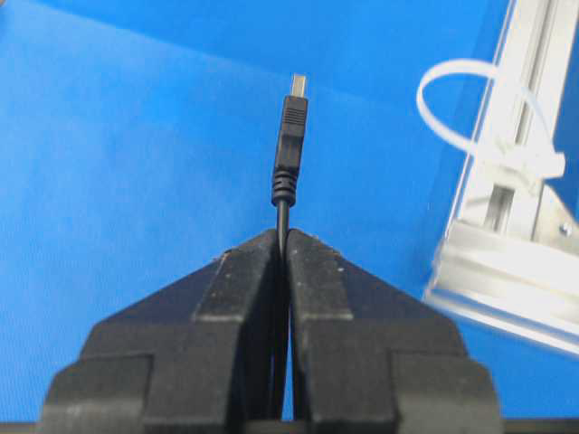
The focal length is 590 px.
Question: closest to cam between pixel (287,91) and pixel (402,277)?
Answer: pixel (402,277)

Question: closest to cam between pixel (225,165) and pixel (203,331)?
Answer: pixel (203,331)

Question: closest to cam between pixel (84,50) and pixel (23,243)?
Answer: pixel (23,243)

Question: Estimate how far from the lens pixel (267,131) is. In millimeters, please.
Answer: 275

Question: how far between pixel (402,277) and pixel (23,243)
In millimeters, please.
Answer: 161

